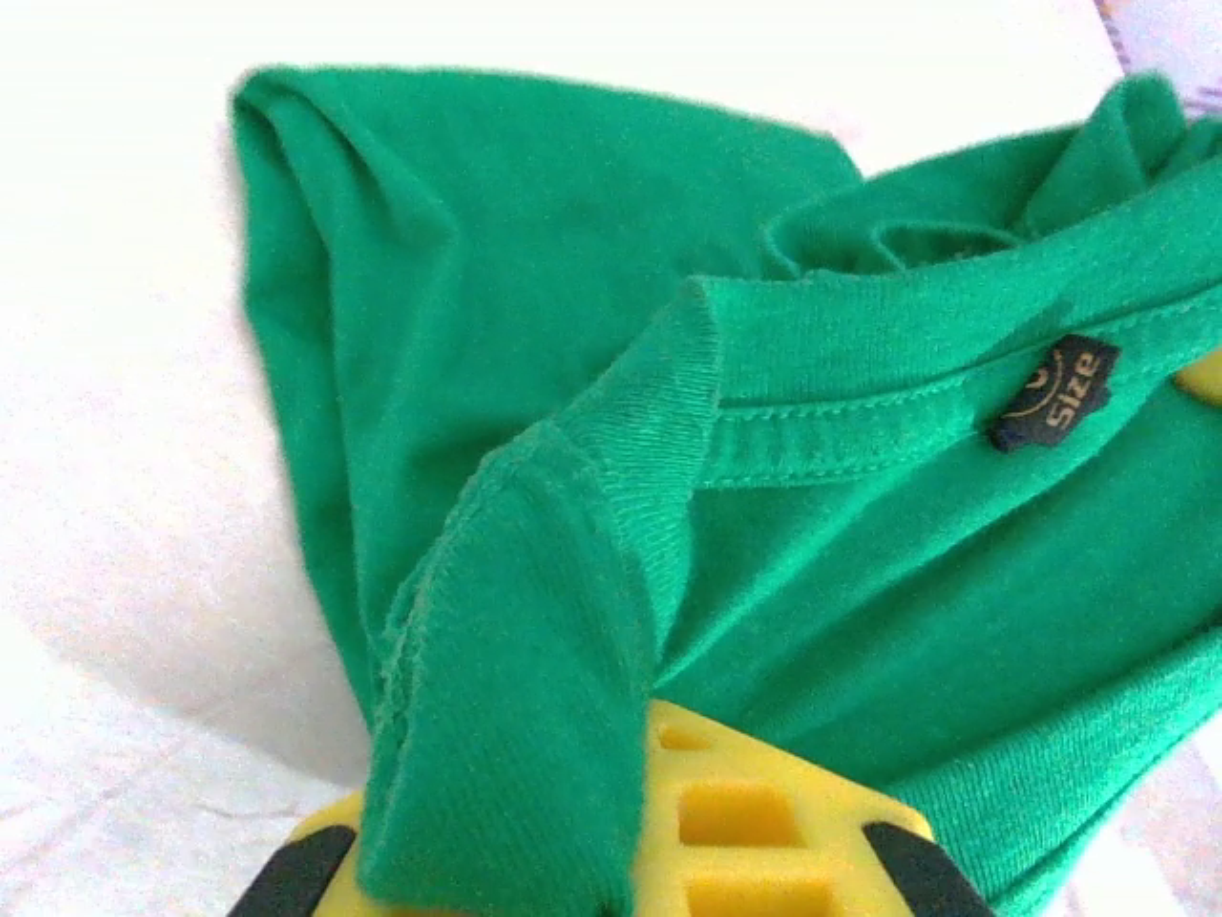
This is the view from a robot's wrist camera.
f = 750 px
the dark size label @ [1056, 394] real-world length (centimeters): 1.9
more distant: the ribbed neckband @ [535, 633] or the dark size label @ [1056, 394]: dark size label
